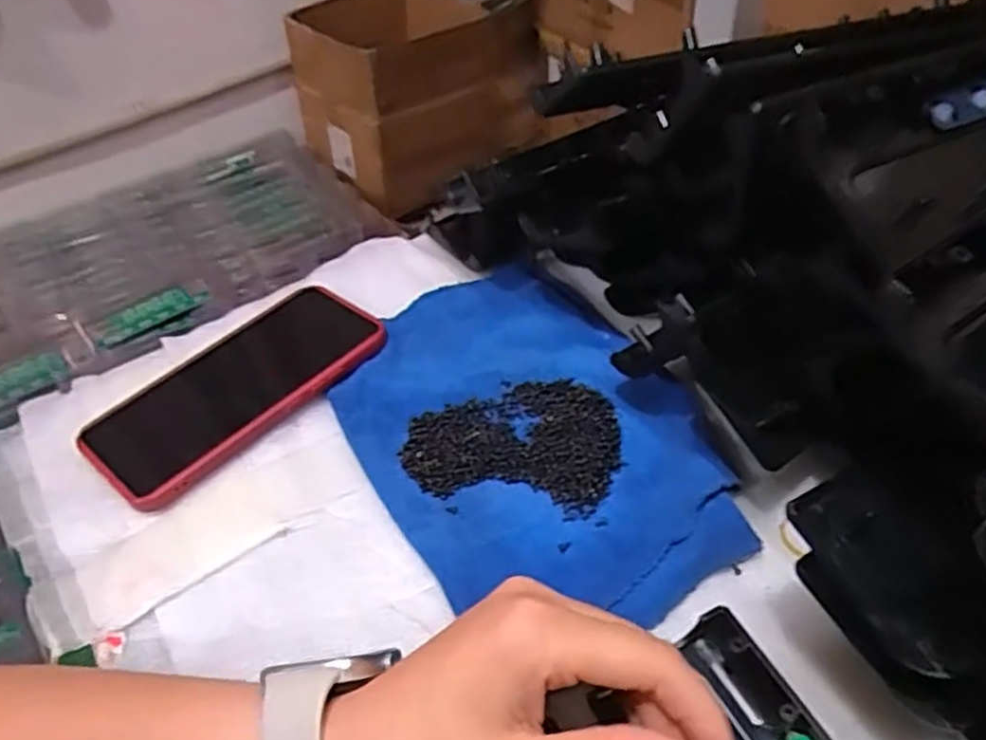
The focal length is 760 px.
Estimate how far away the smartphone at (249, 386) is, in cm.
43.2
